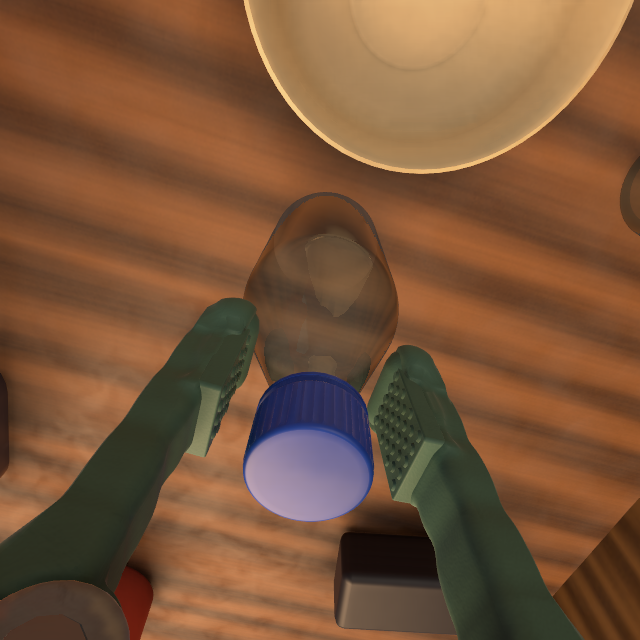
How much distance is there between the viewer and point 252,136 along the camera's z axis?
0.757ft

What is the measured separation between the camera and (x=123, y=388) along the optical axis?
0.995 feet

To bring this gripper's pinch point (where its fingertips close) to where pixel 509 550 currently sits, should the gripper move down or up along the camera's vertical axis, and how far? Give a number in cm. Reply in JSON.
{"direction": "down", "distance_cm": 2.8}

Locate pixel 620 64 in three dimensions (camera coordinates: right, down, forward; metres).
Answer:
(0.150, -0.128, 0.215)

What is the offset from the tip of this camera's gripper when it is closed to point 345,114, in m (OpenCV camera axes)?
(0.013, -0.112, 0.069)

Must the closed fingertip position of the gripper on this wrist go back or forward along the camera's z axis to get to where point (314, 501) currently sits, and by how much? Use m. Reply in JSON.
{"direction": "back", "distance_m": 0.042}

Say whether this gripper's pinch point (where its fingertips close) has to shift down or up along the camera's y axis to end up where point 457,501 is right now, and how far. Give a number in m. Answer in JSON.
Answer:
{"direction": "down", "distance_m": 0.024}

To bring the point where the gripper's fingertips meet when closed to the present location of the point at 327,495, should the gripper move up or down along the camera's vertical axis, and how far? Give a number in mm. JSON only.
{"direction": "down", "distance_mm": 23}

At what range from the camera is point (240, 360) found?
0.389 feet

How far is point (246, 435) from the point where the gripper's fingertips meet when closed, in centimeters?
20.7

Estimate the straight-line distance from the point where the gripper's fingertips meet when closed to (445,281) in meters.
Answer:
0.158

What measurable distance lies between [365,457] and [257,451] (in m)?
0.022

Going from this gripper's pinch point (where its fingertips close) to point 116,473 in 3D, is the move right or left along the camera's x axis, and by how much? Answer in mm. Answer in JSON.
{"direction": "left", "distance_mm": 32}

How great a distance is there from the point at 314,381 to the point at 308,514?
0.095 feet

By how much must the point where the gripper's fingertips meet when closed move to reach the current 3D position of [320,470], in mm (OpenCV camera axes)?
(1, 17, -46)

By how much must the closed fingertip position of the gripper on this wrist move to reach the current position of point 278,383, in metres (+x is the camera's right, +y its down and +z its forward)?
(-0.009, 0.001, -0.033)

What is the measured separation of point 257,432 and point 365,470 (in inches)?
0.93

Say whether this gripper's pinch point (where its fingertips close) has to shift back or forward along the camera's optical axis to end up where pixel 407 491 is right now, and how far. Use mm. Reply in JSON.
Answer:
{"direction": "back", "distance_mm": 28}

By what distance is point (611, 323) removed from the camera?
0.278 meters

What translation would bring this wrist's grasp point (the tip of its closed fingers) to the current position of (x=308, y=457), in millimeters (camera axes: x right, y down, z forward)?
(-1, 14, -47)
